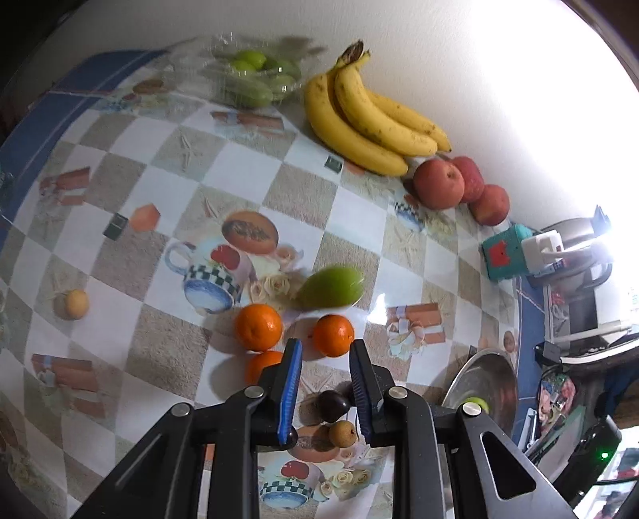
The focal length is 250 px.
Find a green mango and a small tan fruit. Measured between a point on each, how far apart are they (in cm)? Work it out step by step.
Green mango: at (334, 287), depth ≈ 17.8 cm
Small tan fruit: at (342, 435), depth ≈ 17.8 cm
Difference in the image plane ≈ 12.7 cm
Depth difference = 17.8 - 17.8 = 0.0 cm
Distance = √(difference in the image plane² + depth difference²) = √(12.7² + 0.0²) = 12.7 cm
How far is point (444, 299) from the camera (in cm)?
28.5
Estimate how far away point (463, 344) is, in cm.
28.4
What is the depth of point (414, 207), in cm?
30.4
